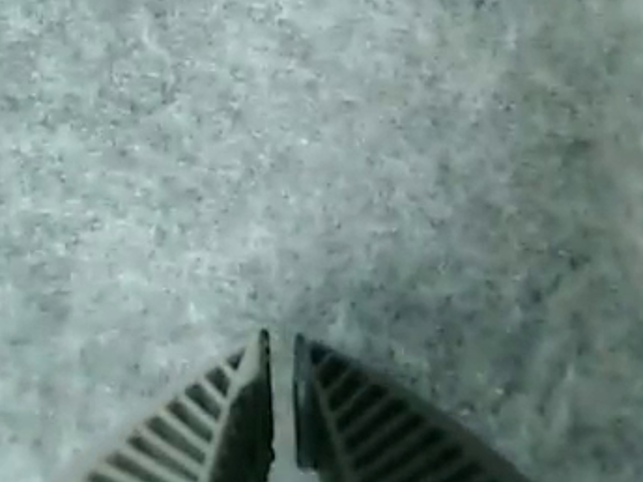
camera range gap point column 290, row 88 over point column 350, row 378: 40 mm
sensor-to-point column 189, row 184 distance: 153 mm
point column 124, row 45 camera range: 153 mm
